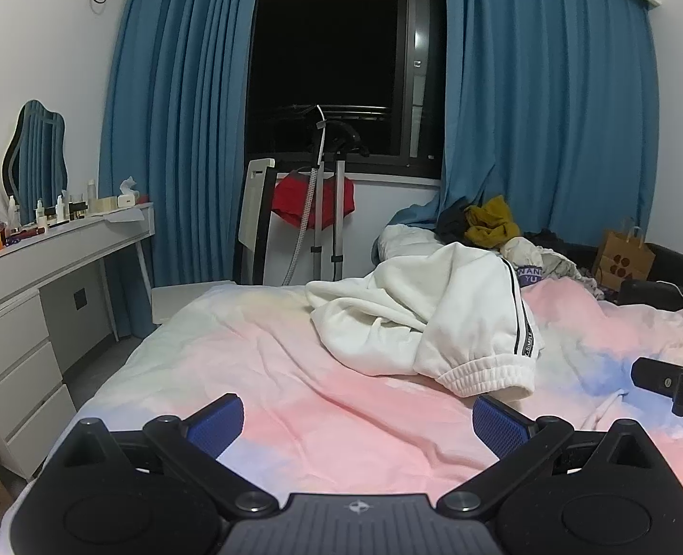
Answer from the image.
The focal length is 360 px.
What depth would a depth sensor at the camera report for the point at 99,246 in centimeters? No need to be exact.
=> 130
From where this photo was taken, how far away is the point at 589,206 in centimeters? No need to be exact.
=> 173
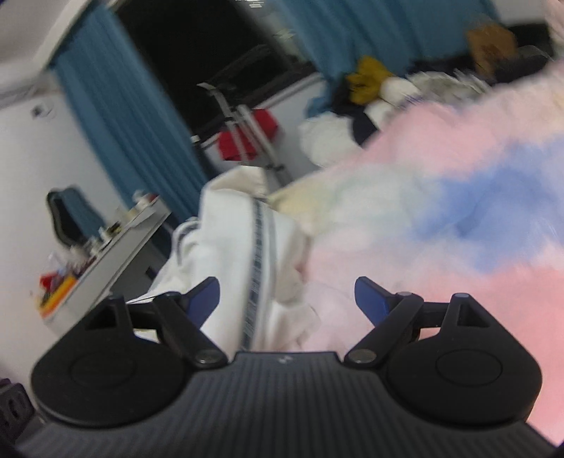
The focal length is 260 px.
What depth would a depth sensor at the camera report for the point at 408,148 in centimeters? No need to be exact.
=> 48
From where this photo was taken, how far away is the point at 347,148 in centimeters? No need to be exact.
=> 110
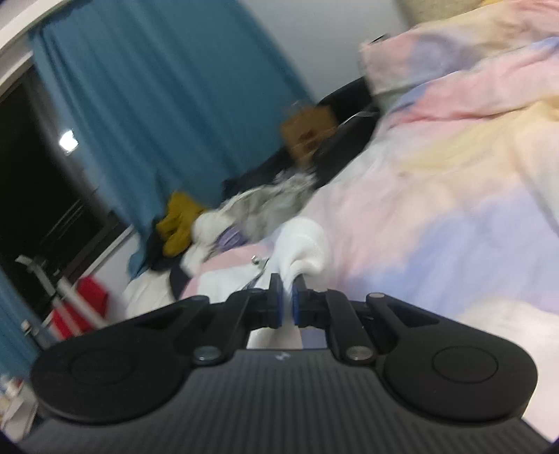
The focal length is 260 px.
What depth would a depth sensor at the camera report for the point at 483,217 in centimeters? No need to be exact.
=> 26
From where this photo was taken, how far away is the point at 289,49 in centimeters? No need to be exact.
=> 166
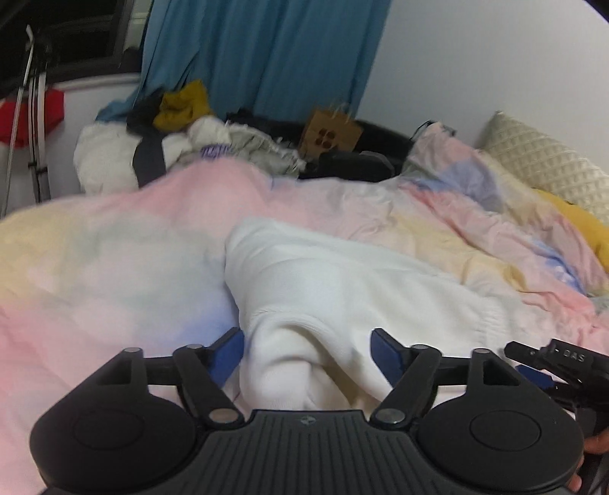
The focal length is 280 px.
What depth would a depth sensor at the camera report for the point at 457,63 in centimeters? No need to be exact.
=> 120
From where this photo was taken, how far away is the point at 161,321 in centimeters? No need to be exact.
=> 27
